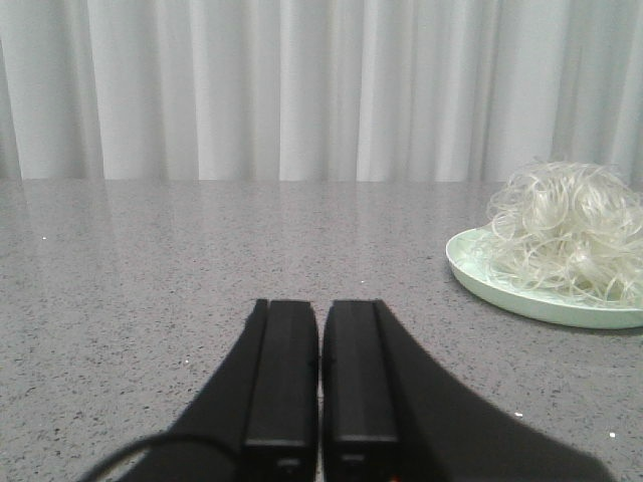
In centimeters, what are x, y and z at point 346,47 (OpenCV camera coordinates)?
(3.6, -25.8, 74.6)

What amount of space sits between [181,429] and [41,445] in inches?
8.59

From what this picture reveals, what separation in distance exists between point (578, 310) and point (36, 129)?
2.601 ft

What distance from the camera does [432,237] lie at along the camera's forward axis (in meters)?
0.528

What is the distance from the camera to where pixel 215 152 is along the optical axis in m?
0.790

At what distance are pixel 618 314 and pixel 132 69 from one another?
28.06 inches

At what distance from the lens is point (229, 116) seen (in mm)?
779

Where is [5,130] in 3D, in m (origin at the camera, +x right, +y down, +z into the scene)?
(-0.500, -0.140, 0.783)

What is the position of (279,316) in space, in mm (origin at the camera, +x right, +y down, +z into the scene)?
(-9, 21, 105)

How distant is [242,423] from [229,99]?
743 mm

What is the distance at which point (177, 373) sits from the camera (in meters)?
0.294

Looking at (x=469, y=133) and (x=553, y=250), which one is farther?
(x=469, y=133)

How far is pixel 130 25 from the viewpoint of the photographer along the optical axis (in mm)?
739

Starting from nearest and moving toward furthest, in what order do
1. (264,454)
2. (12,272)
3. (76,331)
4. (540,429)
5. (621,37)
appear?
(264,454)
(540,429)
(76,331)
(12,272)
(621,37)

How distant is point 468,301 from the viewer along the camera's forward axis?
0.382 meters

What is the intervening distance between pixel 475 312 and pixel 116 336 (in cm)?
25.4

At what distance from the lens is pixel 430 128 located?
78.6 centimetres

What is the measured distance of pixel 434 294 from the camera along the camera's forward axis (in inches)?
15.51

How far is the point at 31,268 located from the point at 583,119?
2.565ft

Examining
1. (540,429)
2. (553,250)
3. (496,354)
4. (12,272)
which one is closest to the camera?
(540,429)

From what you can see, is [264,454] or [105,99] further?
[105,99]

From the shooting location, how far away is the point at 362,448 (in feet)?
0.245

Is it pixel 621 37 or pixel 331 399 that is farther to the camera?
pixel 621 37
